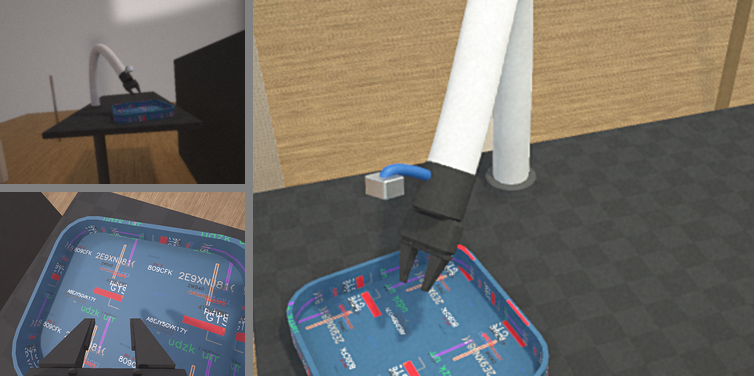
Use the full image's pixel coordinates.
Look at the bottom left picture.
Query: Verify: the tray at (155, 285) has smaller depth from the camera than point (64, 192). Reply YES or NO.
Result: YES
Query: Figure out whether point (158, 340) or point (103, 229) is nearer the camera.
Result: Point (158, 340)
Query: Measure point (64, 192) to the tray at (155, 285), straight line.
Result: Roughly 72.4 inches
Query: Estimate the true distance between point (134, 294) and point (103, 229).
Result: Roughly 5.2 inches
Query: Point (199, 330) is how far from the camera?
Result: Roughly 7.8 inches
